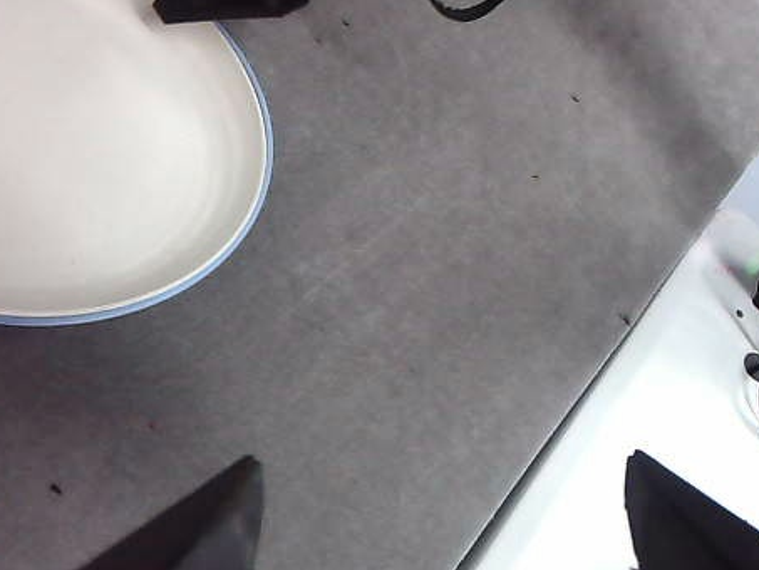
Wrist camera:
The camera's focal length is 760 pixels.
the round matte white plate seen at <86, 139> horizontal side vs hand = left
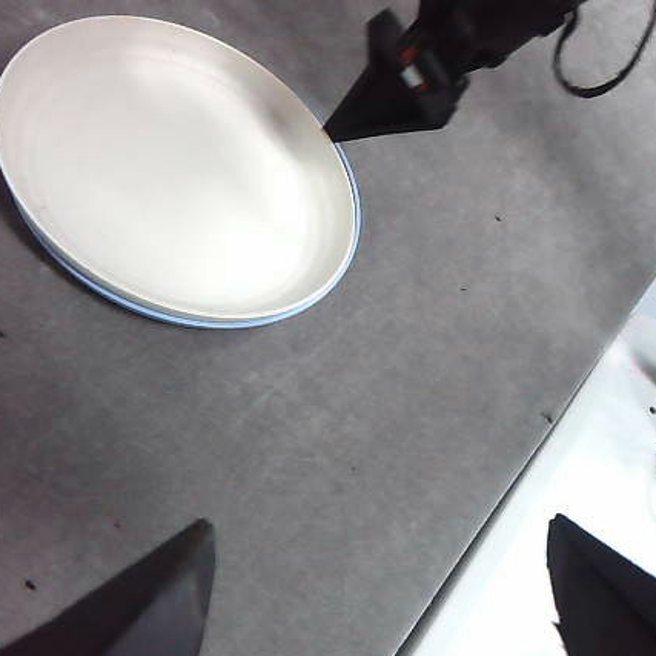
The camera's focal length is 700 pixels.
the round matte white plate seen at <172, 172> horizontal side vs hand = left
